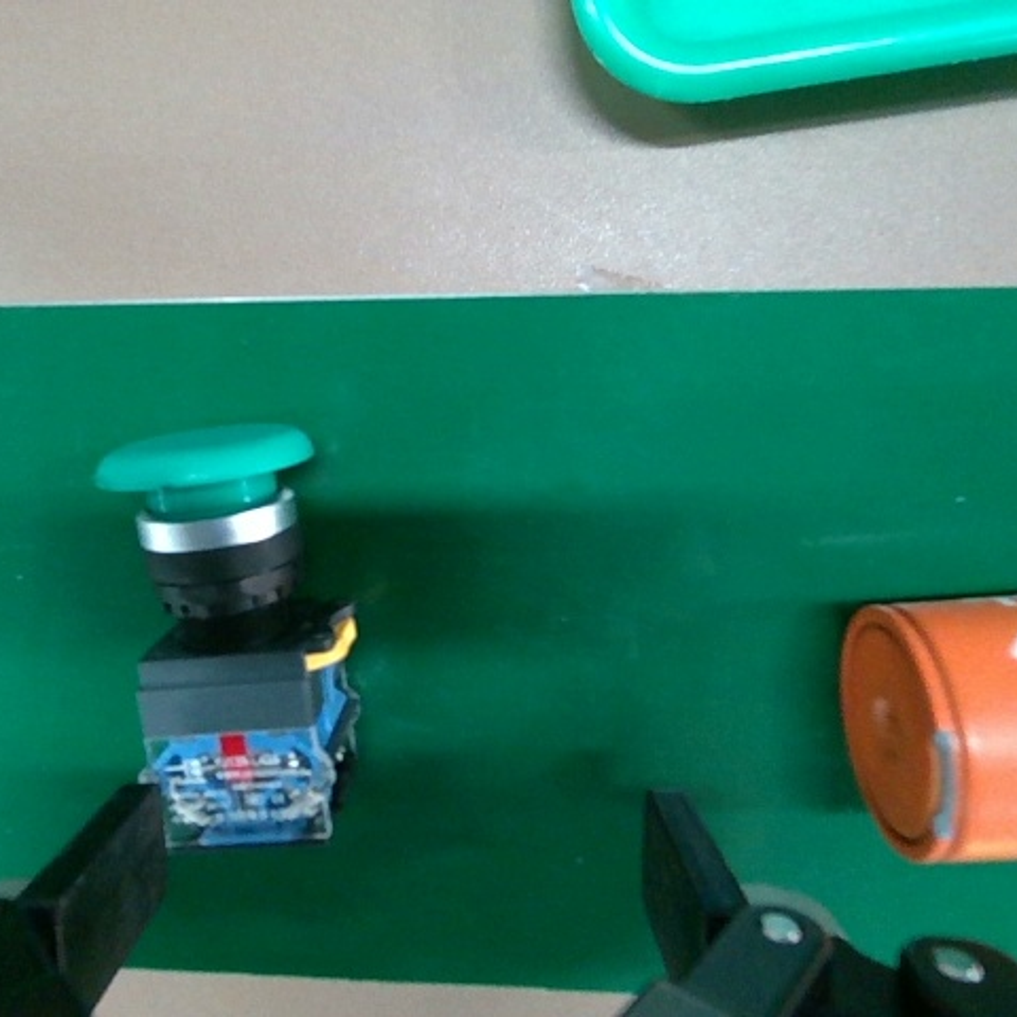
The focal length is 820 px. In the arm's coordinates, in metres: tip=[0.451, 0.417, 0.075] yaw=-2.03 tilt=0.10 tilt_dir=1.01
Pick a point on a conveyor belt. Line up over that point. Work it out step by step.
Conveyor belt: at (672, 657)
Going straight down, the gripper lands at: (417, 790)
Offset right in the image ≈ 0.052 m
Offset up in the image ≈ 0.029 m
Image right, in the arm's axes = (cos(yaw), sin(yaw)) = (cos(-2.03), sin(-2.03)) = (-0.443, -0.896)
Image up, in the arm's axes = (-sin(yaw), cos(yaw)) = (0.896, -0.443)
Move = offset right × image right + offset up × image up = 0.052 × (-0.443, -0.896) + 0.029 × (0.896, -0.443) = (0.003, -0.059) m
New position = tip + move = (0.451, 0.417) + (0.003, -0.059) = (0.454, 0.358) m
Distance to move = √(0.003² + (-0.059)²) = 0.059 m
Already lined up (within 0.02 m)? 0.059 ≥ 0.02, so no
